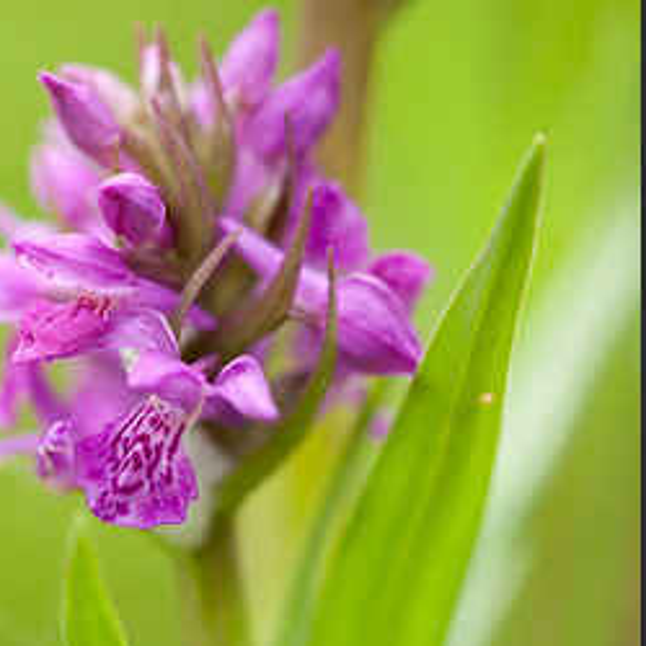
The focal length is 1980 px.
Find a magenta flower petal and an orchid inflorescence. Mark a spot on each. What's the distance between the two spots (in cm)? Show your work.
Magenta flower petal: at (140, 468), depth: about 16.3 cm
Orchid inflorescence: at (179, 275), depth: about 17.1 cm
Difference in the image plane: about 1.7 cm
Depth difference = 17.1 - 16.3 = 0.8 cm
Total distance = sqrt(difference in the image plane^2 + depth difference^2) = sqrt(1.7^2 + 0.8^2) = 1.9 cm
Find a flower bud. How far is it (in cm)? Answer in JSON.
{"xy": [83, 117], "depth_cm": 17.2}
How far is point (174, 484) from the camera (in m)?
0.16
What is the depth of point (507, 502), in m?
0.23
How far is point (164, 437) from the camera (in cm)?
16.5
